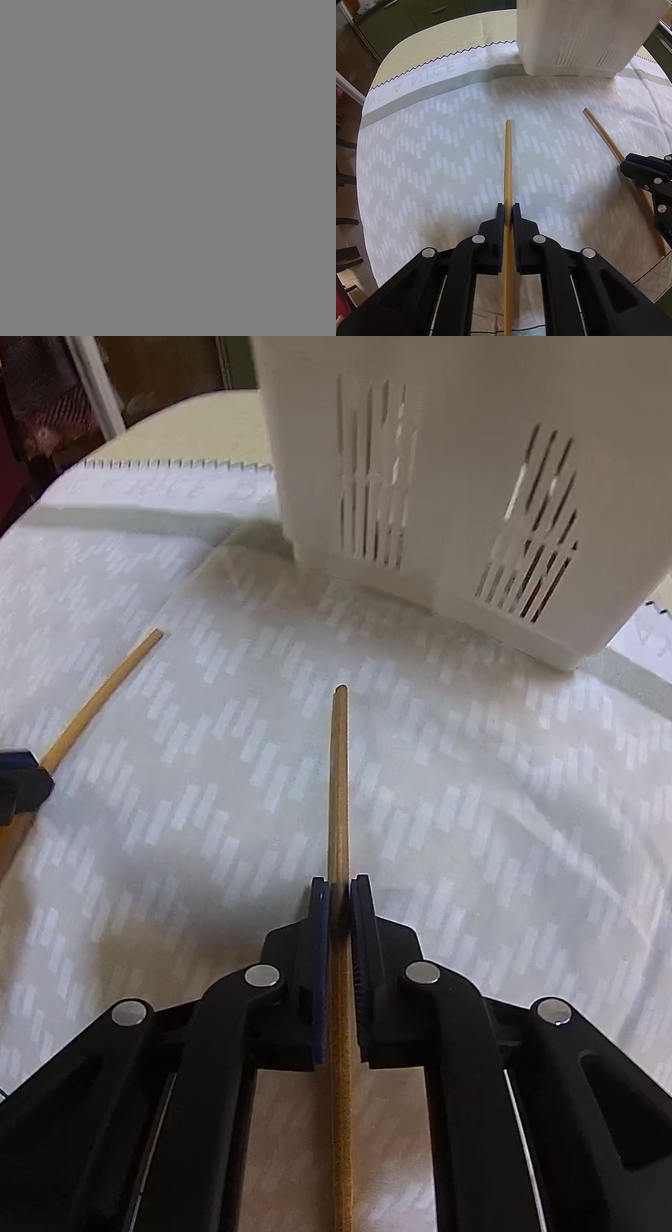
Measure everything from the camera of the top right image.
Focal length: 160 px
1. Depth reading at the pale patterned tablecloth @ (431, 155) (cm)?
14
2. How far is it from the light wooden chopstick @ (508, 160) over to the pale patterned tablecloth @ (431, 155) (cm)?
7
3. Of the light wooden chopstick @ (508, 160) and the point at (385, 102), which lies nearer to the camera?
light wooden chopstick @ (508, 160)
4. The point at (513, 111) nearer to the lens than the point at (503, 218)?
no
